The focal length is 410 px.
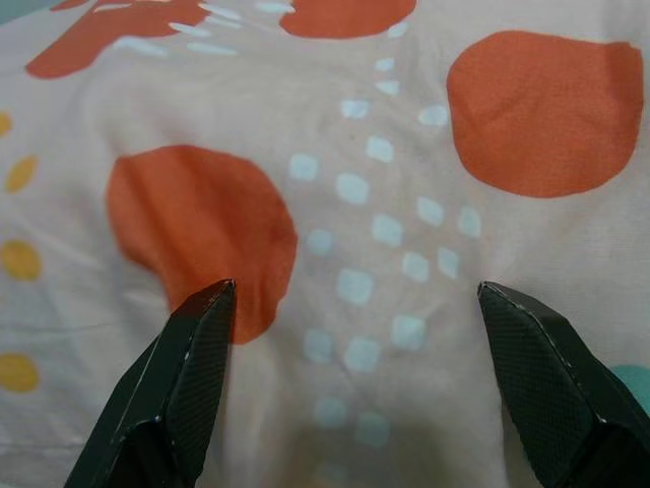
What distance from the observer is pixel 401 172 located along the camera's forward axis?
11.5 cm

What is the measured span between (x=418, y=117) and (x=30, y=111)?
0.380ft

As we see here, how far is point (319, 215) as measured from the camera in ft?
0.36

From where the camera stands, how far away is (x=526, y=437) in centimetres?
8.7

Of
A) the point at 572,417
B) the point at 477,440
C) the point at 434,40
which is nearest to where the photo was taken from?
the point at 572,417

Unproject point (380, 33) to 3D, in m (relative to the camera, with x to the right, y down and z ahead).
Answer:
(0.019, -0.069, 0.139)

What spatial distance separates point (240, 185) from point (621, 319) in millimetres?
104

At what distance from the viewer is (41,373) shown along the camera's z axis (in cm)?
10.3

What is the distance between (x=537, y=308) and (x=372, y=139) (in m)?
0.06

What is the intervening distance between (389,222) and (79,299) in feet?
0.27

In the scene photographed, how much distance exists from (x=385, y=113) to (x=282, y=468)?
3.83 inches

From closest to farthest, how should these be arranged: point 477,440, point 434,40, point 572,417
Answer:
point 572,417, point 477,440, point 434,40

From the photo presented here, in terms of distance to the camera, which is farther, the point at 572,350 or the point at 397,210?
the point at 397,210

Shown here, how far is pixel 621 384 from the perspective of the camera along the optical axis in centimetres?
7.2

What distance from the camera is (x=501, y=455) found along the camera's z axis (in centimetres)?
9.4

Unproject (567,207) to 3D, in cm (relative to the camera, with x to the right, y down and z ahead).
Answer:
(6.6, -0.8, 11.2)

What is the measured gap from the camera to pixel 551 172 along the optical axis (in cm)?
11.6

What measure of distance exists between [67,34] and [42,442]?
13.7cm

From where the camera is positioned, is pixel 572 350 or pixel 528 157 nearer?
pixel 572 350

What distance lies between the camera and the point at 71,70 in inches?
5.23

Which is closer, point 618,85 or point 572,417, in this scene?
point 572,417

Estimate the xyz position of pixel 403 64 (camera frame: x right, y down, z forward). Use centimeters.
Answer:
(2.5, -5.6, 13.2)

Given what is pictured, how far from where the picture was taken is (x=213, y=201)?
11.3 centimetres
